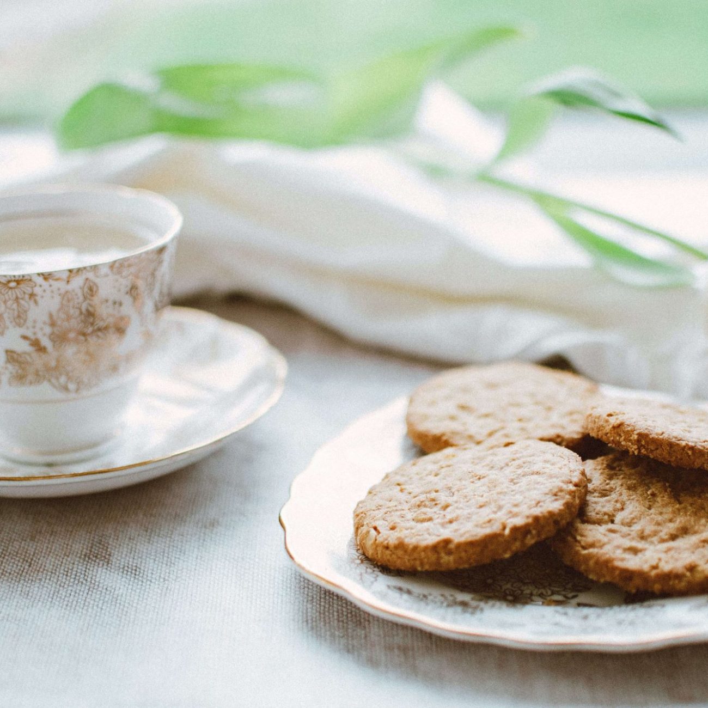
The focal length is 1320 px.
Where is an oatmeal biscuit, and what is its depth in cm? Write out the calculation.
Position in the image: (469, 506)
Opposite edges: (354, 533), (583, 476)
Span in the image = √((583 - 354)² + (533 - 476)²) = 236 px
Physical span ≈ 6.9 cm
Distance = focal length × physical span / span in the image = 1320 × 6.9 / 236 = 38.6 cm
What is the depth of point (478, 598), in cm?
37.2
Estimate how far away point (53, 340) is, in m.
0.424
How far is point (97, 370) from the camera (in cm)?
43.7
